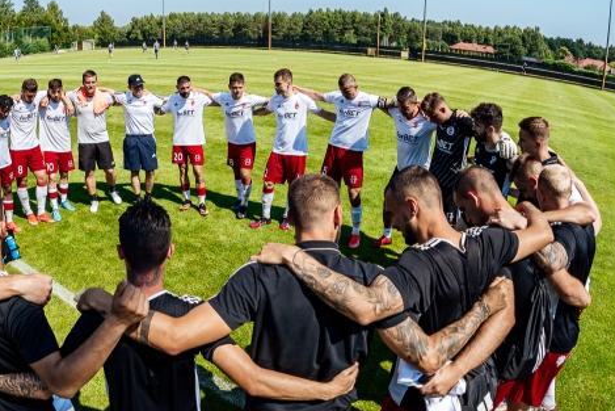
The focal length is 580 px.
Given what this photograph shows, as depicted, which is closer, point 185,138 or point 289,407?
point 289,407

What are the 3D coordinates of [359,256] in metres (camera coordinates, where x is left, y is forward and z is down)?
(-0.71, 8.98, 0.77)

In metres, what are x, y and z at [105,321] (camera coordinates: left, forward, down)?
(0.94, 2.54, 0.53)

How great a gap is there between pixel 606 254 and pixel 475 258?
8333mm

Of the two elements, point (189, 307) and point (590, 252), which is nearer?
point (189, 307)

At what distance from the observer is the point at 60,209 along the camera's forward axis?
10231 millimetres

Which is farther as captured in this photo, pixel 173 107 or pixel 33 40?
pixel 33 40

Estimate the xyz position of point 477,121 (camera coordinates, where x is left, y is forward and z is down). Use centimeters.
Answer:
(-184, 696, -95)

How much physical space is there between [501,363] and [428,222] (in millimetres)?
1665

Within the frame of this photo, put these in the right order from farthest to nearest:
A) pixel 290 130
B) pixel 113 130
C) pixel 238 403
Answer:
pixel 113 130
pixel 290 130
pixel 238 403

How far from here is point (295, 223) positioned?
324 centimetres

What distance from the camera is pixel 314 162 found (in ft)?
48.5

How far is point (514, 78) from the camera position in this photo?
49.0 metres

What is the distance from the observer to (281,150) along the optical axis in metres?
9.48

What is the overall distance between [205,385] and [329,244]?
3220 millimetres

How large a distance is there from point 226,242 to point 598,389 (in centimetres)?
517

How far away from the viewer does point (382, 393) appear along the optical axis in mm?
5997

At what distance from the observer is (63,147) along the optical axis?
983 centimetres

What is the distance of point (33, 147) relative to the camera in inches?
369

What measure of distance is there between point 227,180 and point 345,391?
9526 mm

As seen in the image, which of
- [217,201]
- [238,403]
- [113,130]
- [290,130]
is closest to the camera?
[238,403]

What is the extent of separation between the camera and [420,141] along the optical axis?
8.64m

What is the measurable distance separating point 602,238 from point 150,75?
25.7 meters
